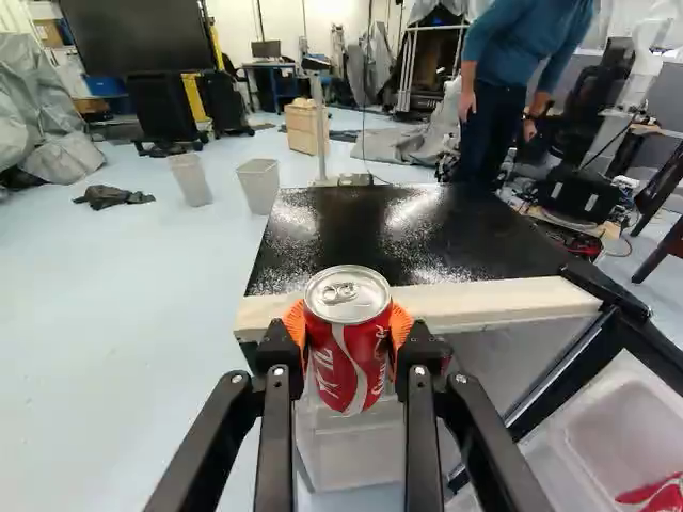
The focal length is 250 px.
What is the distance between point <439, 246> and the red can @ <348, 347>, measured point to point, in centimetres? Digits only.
28.3
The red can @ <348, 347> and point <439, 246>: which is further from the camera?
point <439, 246>
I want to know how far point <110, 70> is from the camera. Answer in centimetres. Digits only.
287.5
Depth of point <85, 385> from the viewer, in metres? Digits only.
1.015
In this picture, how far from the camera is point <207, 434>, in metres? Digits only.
0.096
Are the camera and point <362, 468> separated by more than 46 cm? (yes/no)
Yes
